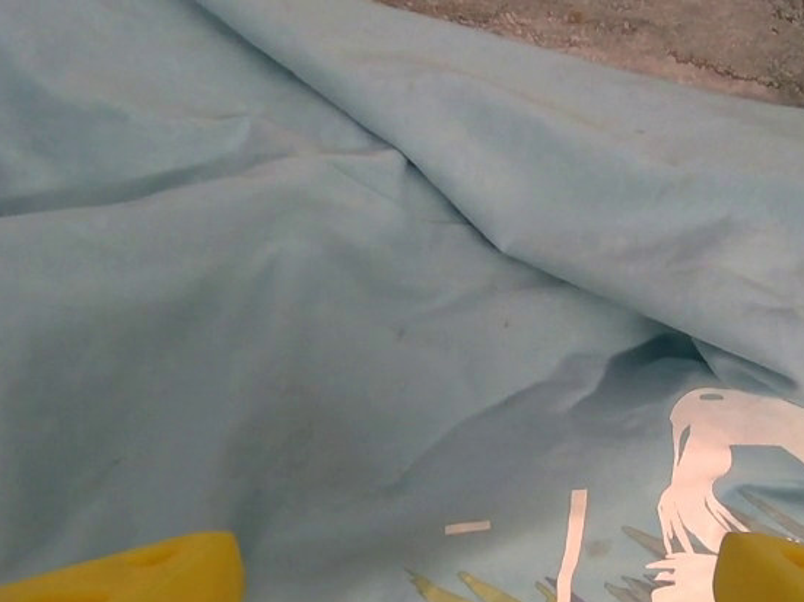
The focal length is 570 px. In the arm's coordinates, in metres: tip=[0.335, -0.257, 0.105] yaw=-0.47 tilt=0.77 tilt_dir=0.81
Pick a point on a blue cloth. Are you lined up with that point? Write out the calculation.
Blue cloth: pixel (364, 277)
Spot straight below the gripper: (404, 543)
Gap right in the picture ≈ -0.015 m
Gap up in the picture ≈ 0.083 m
Picture right, in the arm's axes = (cos(yaw), sin(yaw)) = (cos(-0.47), sin(-0.47)) = (0.892, -0.453)
Picture up, in the arm's axes = (-sin(yaw), cos(yaw)) = (0.453, 0.892)
Move = gap right × picture right + gap up × picture up = -0.015 × (0.892, -0.453) + 0.083 × (0.453, 0.892) = (0.024, 0.081) m
Goal = tip + move = (0.335, -0.257) + (0.024, 0.081) = (0.359, -0.176) m
Length of the move = √(0.024² + 0.081²) = 0.084 m
Lined up (within 0.02 m)? 0.084 ≥ 0.02, so no
